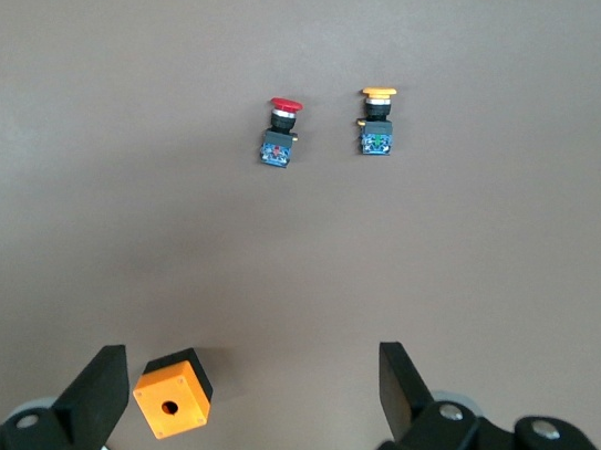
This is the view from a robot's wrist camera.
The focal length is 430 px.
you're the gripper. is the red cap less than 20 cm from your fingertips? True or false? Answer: false
